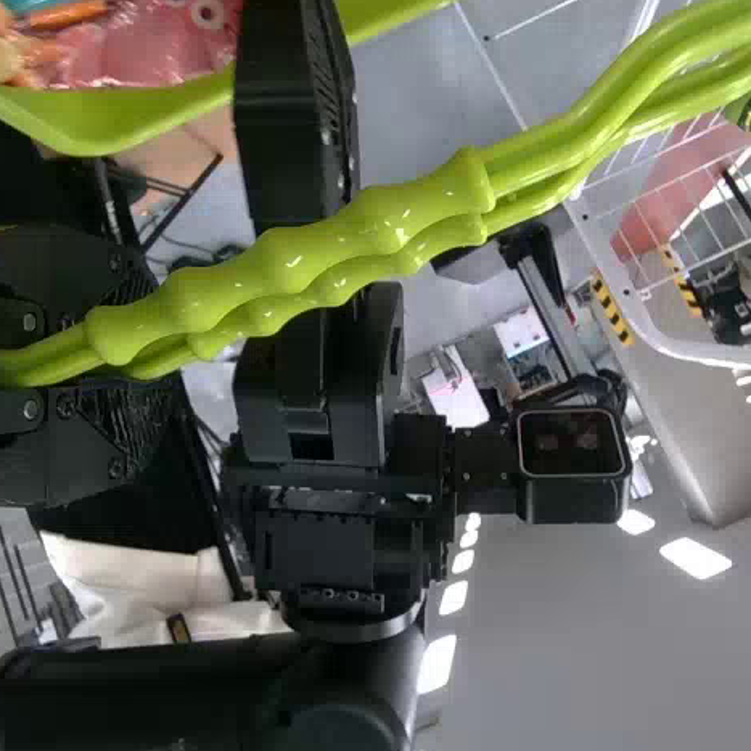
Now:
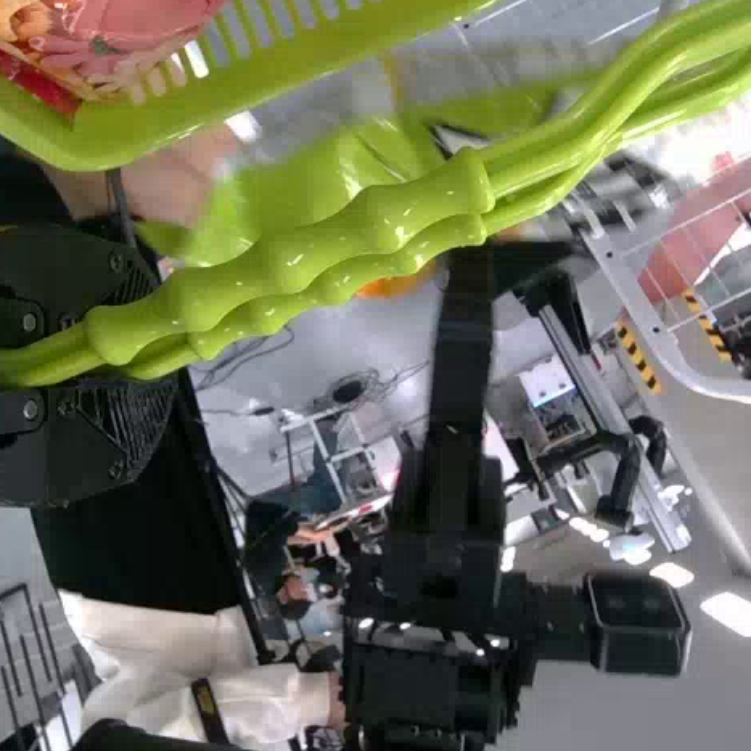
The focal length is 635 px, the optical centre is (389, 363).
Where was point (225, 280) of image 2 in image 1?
moved
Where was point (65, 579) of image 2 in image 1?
[45, 521]
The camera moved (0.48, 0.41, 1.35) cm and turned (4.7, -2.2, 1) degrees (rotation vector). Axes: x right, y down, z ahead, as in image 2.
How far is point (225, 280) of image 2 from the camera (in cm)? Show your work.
Same point in image 1: it moved, so can't triangulate
Depth by eye: about 13.6 cm
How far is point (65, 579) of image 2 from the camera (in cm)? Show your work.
Same point in image 1: (45, 521)
Lens distortion: small
Corrected for the turn = (45, 521) rotated by (-4.7, 2.2, -1) degrees = (71, 580)
Parallax in x = 71 - 65 = 6 px, too small to triangulate
Depth by eye: about 109.5 cm
